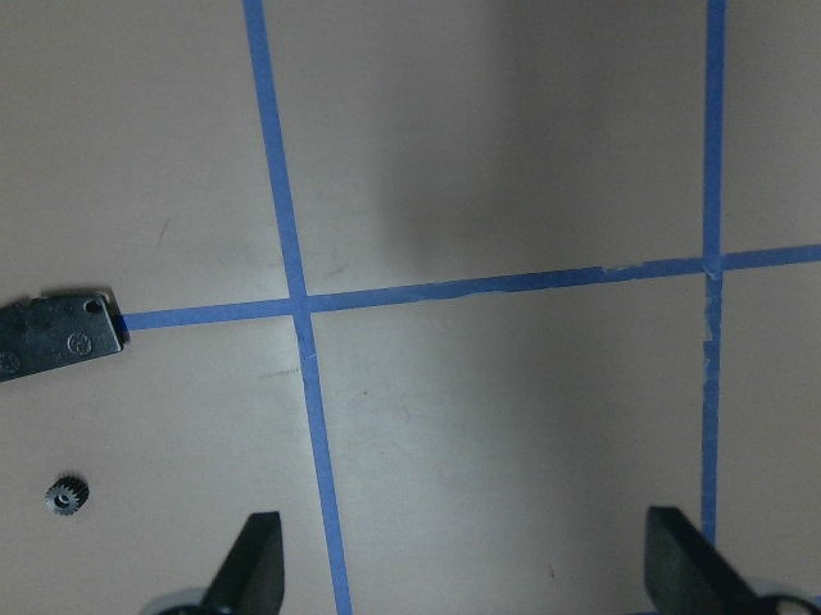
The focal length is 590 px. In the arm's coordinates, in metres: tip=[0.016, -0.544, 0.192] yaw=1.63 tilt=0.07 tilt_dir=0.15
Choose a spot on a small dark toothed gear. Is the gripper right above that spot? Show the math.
Small dark toothed gear: pixel (67, 496)
Going straight down, the gripper lands at: (434, 345)
Error right in the picture ~ -0.228 m
Error up in the picture ~ -0.088 m
Picture right, in the arm's axes = (cos(yaw), sin(yaw)) = (cos(1.63), sin(1.63)) = (-0.059, 0.998)
Picture up, in the arm's axes = (-sin(yaw), cos(yaw)) = (-0.998, -0.059)
Move = error right * picture right + error up * picture up = -0.228 * (-0.059, 0.998) + (-0.088) * (-0.998, -0.059) = (0.101, -0.222) m
Goal = tip + move = (0.016, -0.544) + (0.101, -0.222) = (0.117, -0.766) m
Distance to move = sqrt(0.101**2 + (-0.222)**2) = 0.244 m
Lined up (within 0.02 m)? 0.244 >= 0.02, so no
